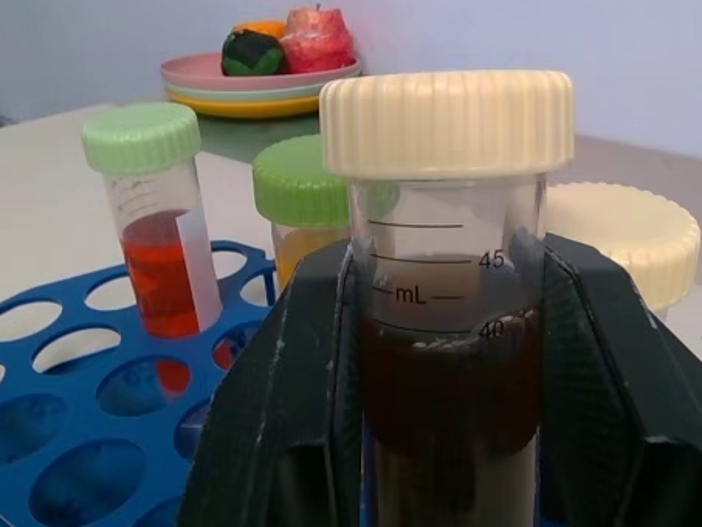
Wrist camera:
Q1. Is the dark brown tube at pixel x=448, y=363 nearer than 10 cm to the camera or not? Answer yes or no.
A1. Yes.

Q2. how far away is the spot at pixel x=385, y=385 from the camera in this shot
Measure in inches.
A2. 3.2

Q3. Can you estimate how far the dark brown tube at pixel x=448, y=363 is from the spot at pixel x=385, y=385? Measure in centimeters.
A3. 1.0

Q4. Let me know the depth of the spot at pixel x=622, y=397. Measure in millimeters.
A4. 61

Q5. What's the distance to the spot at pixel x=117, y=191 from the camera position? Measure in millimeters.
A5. 185

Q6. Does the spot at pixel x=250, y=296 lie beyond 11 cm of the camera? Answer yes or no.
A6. Yes.

